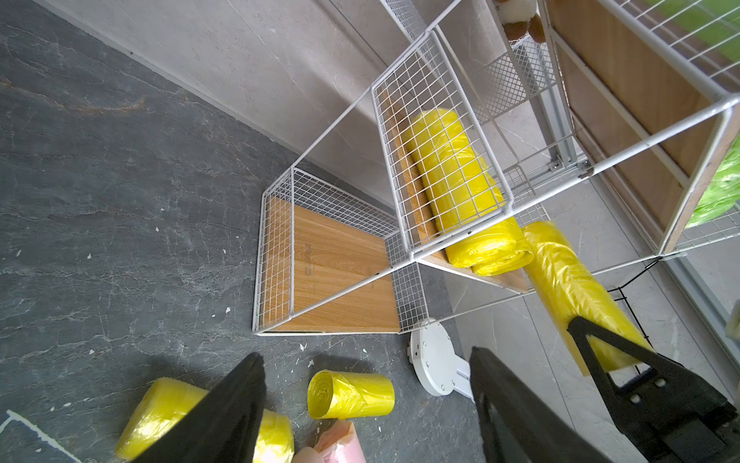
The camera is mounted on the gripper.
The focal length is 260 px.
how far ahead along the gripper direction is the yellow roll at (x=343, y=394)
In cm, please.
Around 13.4 cm to go.

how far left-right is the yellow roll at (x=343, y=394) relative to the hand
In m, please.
0.032 m to the left, roughly.

